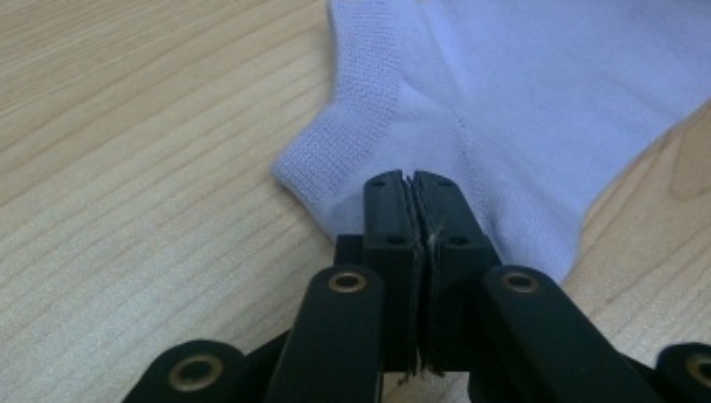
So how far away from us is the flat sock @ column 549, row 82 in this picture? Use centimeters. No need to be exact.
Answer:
13 cm
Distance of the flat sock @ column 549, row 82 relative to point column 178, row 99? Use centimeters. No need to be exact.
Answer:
11 cm
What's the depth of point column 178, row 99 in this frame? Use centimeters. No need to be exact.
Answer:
13 cm
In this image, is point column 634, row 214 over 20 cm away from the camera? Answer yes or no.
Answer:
No
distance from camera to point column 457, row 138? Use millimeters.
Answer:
119 mm
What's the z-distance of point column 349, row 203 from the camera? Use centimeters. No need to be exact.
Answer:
10 cm
